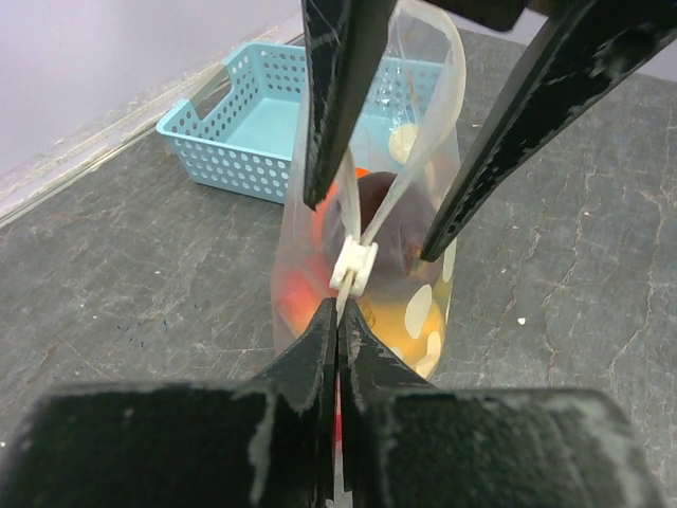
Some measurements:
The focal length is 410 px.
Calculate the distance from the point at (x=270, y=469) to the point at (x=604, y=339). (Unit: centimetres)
39.5 centimetres
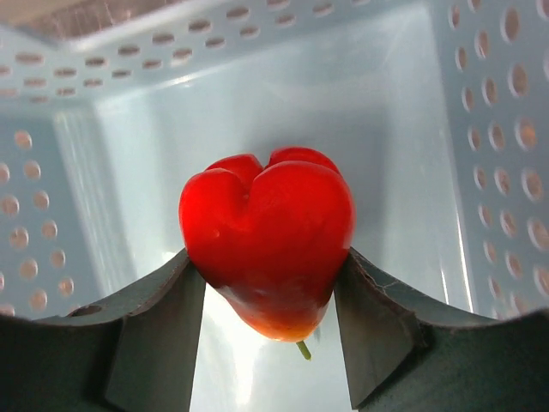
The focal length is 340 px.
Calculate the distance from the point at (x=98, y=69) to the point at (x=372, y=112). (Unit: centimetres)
11.8 centimetres
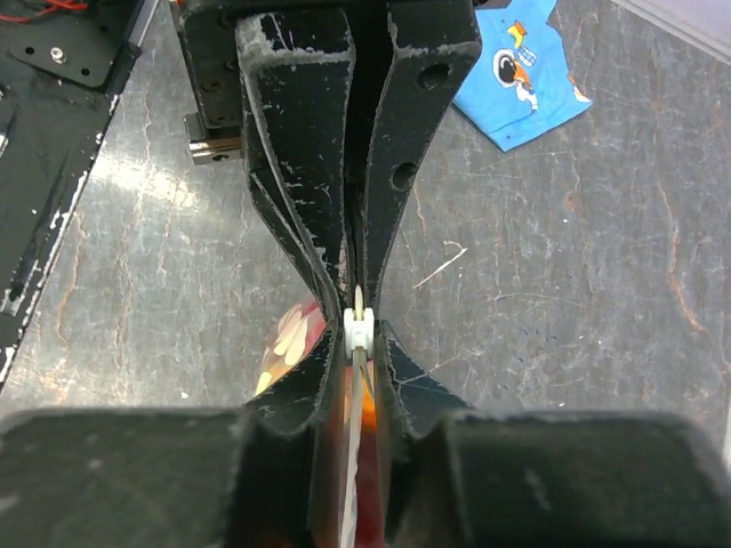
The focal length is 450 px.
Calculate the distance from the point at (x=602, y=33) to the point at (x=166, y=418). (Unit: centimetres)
62.6 centimetres
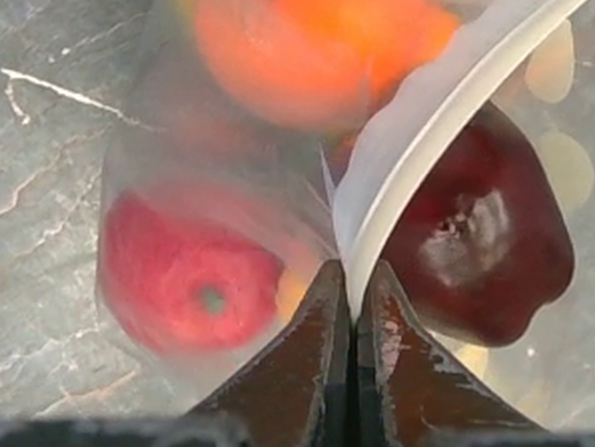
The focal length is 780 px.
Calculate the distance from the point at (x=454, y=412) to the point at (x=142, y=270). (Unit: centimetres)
24.5 centimetres
